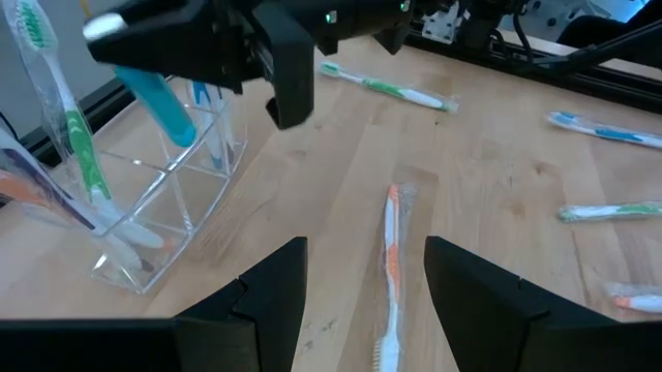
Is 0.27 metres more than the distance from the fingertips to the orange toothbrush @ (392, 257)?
yes
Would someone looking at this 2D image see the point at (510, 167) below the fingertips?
no
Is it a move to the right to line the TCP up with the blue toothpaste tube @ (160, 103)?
no
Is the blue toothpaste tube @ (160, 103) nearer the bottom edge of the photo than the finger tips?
no
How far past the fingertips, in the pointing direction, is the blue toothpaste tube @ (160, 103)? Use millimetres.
119 millimetres
